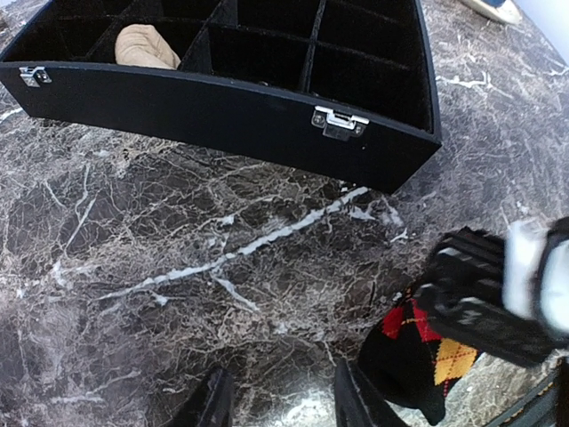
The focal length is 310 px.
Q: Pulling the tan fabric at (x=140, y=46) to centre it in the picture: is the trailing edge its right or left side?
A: left
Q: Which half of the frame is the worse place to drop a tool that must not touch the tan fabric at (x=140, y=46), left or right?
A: left
